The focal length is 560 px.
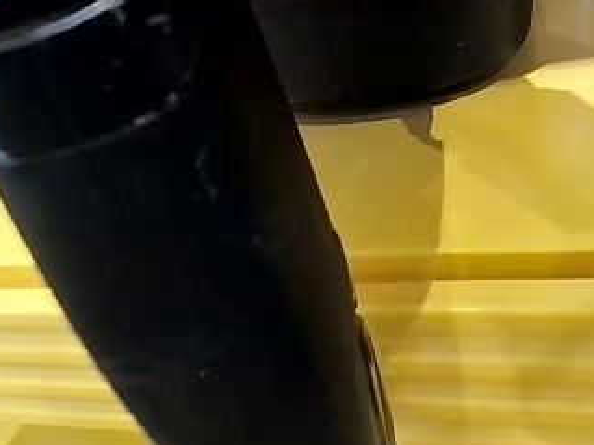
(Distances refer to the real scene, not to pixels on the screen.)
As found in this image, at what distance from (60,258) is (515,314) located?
3.00 inches

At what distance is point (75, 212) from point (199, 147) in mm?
13

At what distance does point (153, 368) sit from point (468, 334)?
0.062 metres

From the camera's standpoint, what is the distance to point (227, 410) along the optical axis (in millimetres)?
65

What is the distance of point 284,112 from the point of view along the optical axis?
2.48 inches

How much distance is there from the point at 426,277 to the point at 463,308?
0.011 metres

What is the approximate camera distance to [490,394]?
10.6cm

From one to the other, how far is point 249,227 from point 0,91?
2.5cm

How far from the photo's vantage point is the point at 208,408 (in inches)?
2.54

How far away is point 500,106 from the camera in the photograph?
0.152 metres

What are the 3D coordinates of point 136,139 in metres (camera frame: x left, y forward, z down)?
(0.015, 0.052, -0.008)

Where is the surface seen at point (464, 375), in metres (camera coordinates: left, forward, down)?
(-0.031, 0.106, 0.028)

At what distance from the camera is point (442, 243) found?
0.111 meters

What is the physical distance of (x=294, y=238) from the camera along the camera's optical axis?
0.063 meters

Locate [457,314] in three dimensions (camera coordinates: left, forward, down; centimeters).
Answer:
(-2.9, 10.3, 1.6)

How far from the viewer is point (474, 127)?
0.144m

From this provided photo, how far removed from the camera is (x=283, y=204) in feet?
0.200

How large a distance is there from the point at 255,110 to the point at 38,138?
0.020 metres
